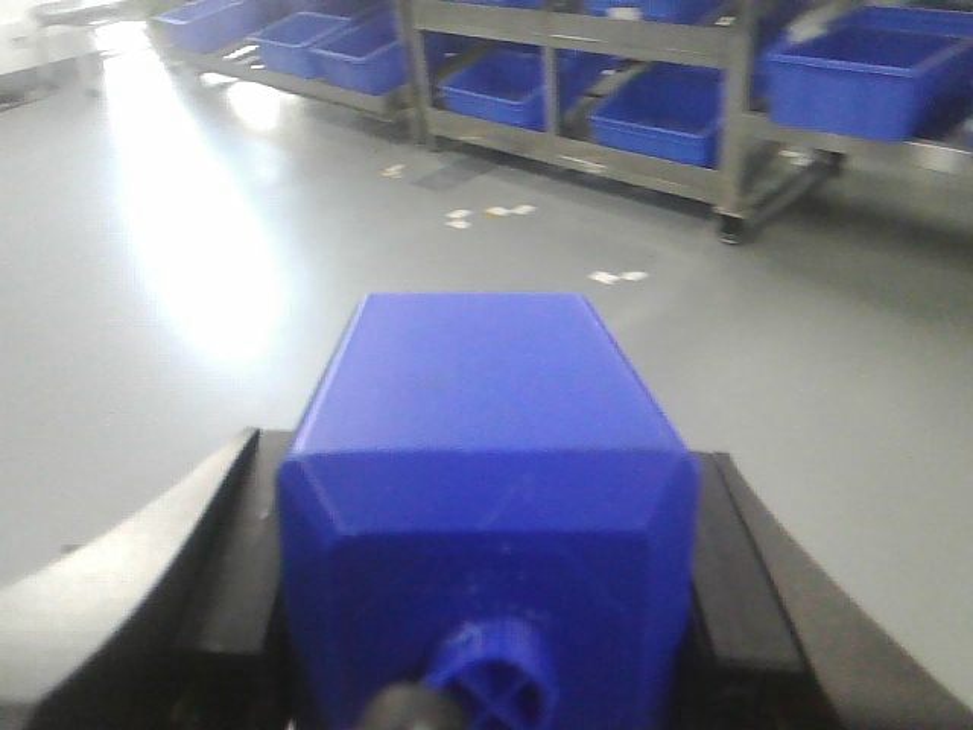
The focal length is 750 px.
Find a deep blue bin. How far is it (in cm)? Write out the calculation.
Location: (488, 479)
Edge pixels: (280, 511), (694, 511)
Span in the image = 694 - 280 = 414 px
True span ~ 4.3 cm
Depth = focal length * true span / span in the image = 750 * 4.3 / 414 = 7.8 cm
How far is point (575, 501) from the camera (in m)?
0.075
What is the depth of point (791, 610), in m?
0.080
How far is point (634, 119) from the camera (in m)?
2.460
